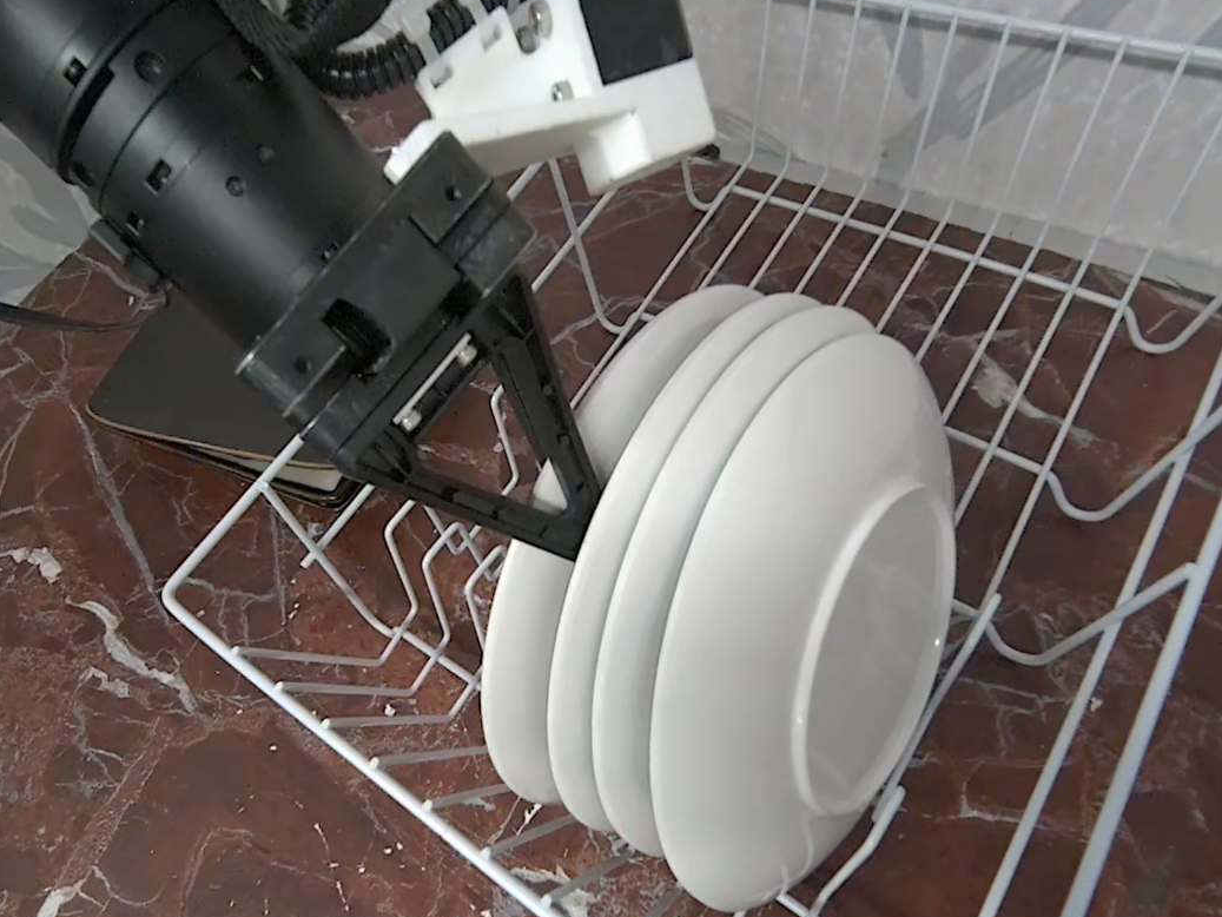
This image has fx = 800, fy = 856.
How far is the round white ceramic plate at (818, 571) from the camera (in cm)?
25.1
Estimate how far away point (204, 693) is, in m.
0.443
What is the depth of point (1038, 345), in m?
0.440
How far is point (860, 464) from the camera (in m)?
0.253
